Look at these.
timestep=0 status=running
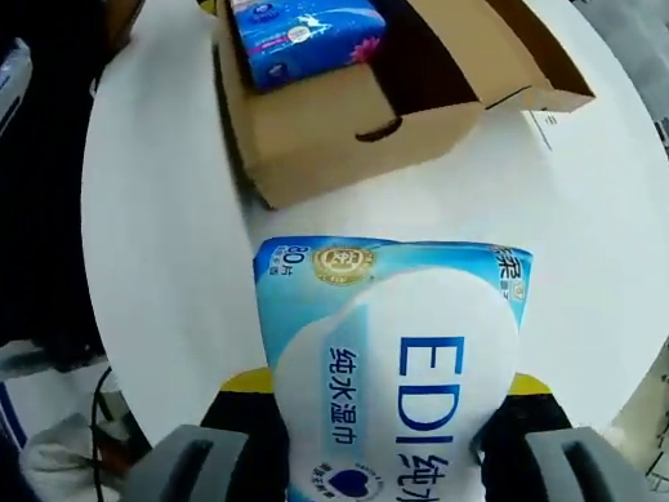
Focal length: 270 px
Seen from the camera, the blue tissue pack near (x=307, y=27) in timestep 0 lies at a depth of 0.182 m.
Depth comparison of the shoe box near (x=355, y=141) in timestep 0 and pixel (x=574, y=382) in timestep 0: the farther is pixel (x=574, y=382) in timestep 0.
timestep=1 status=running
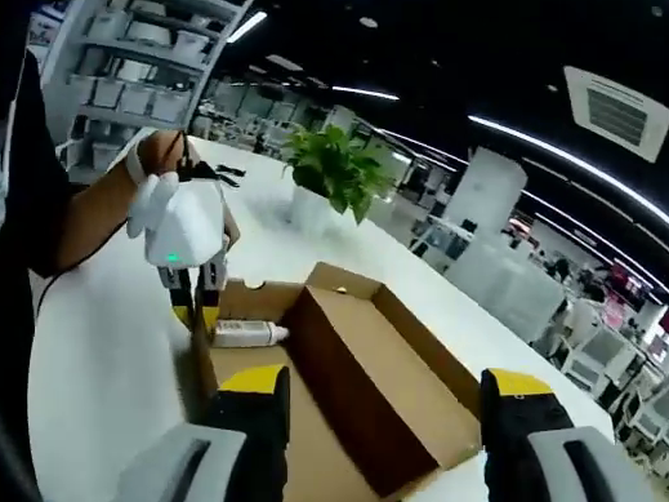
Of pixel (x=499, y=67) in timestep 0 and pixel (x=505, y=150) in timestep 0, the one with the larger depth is pixel (x=505, y=150) in timestep 0.
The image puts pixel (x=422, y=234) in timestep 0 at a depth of 0.225 m.
